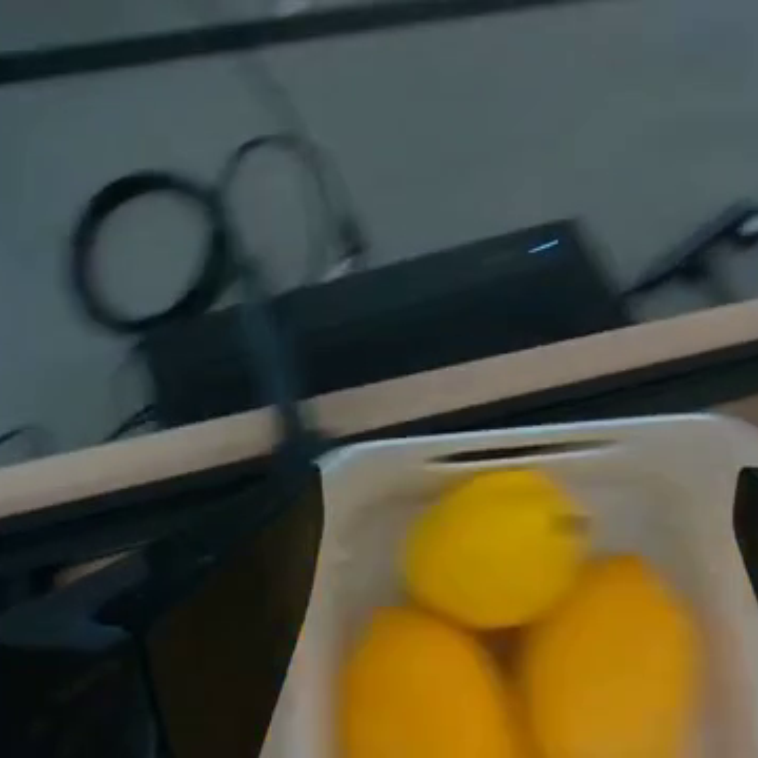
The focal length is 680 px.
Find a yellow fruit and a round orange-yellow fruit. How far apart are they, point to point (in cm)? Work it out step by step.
Yellow fruit: at (495, 548), depth ~ 20.0 cm
Round orange-yellow fruit: at (424, 697), depth ~ 19.3 cm
Difference in the image plane ~ 4.6 cm
Depth difference = 20.0 - 19.3 = 0.7 cm
Straight-line distance = sqrt(difference in the image plane**2 + depth difference**2) = sqrt(4.6**2 + 0.7**2) = 4.7 cm
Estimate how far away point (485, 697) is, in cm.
19.4
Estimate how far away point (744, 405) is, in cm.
28.3
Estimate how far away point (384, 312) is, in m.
0.67
